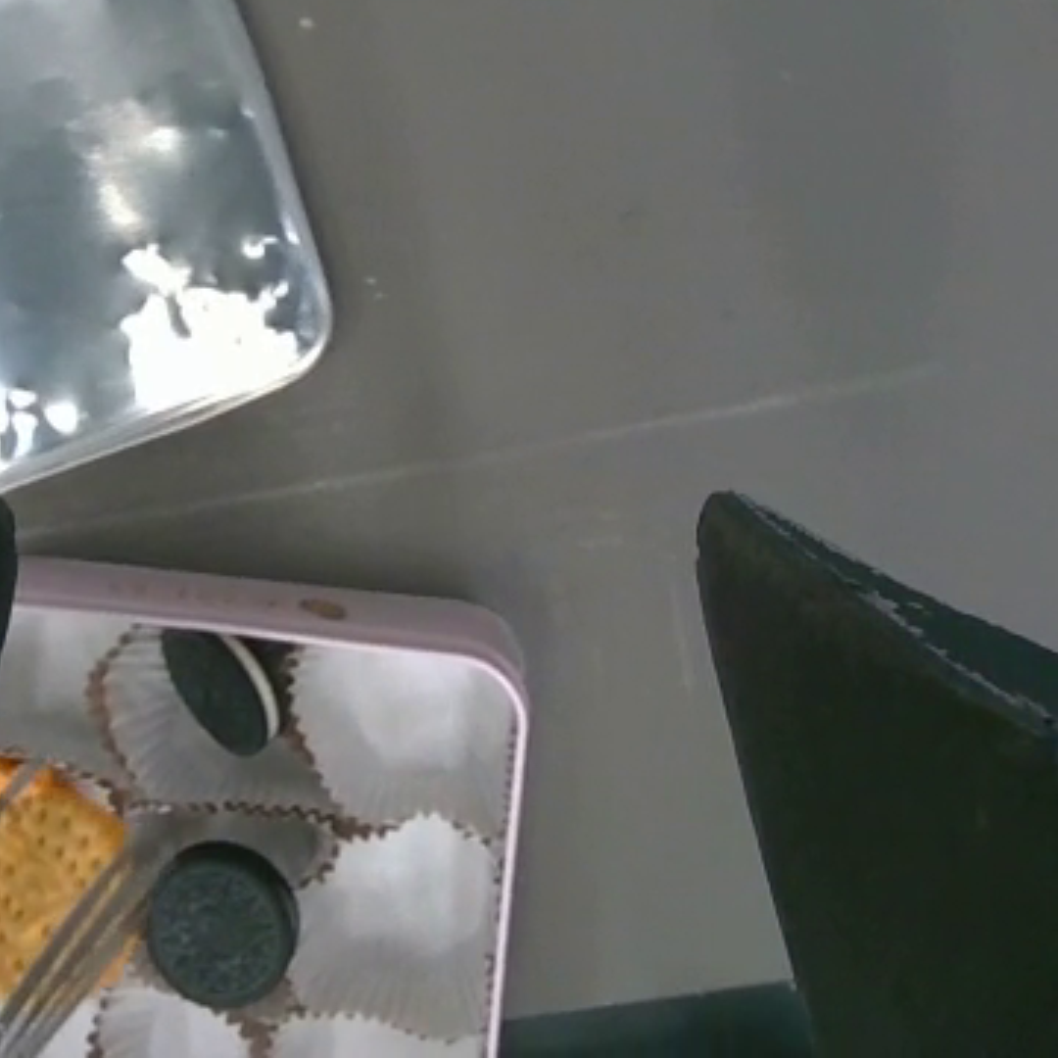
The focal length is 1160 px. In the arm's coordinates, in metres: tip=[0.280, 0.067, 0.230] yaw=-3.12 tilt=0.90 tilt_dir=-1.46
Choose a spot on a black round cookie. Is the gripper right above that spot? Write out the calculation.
Black round cookie: at (221, 912)
Where the gripper would land: (441, 443)
Offset right in the picture ≈ -0.061 m
Offset up in the picture ≈ -0.133 m
Picture right, in the arm's axes = (cos(yaw), sin(yaw)) = (cos(-3.12), sin(-3.12)) = (-1.000, -0.022)
Picture up, in the arm's axes = (-sin(yaw), cos(yaw)) = (0.022, -1.000)
Move = offset right · picture right + offset up · picture up = -0.061 · (-1.000, -0.022) + (-0.133) · (0.022, -1.000) = (0.058, 0.134) m
Target = tip + move = (0.280, 0.067) + (0.058, 0.134) = (0.338, 0.201) m
Distance to move = √(0.058² + 0.134²) = 0.146 m
Lined up (within 0.02 m)? 0.146 ≥ 0.02, so no
